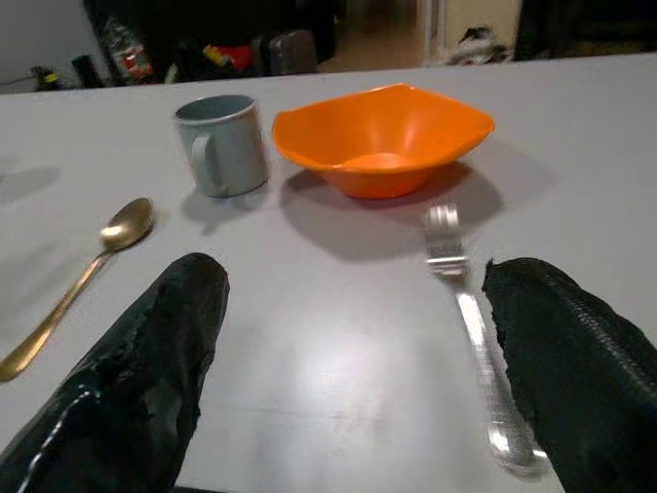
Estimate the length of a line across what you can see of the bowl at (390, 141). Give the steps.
Real span ≈ 17.5 cm
Edges: (294, 163), (492, 119)
Span in the image = √((492 - 294)² + (163 - 119)²) = 203 px
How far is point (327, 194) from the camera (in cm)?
39.1
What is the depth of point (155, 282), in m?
0.080
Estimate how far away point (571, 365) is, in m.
0.069
